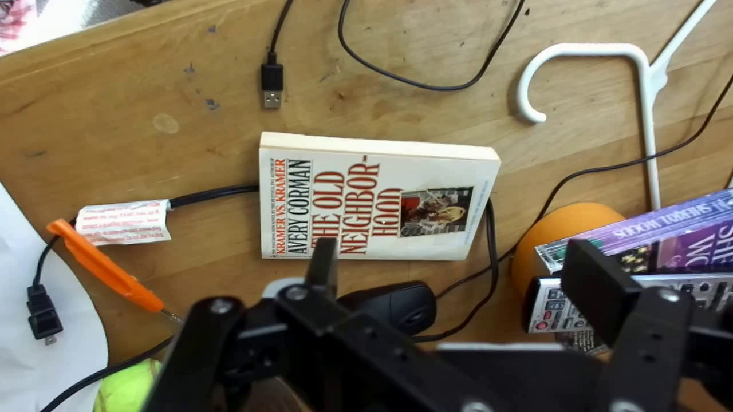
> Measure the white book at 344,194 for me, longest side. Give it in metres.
approx. 0.178 metres
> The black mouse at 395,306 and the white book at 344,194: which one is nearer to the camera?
the white book
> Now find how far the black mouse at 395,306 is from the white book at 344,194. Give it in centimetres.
approx. 12.5 centimetres
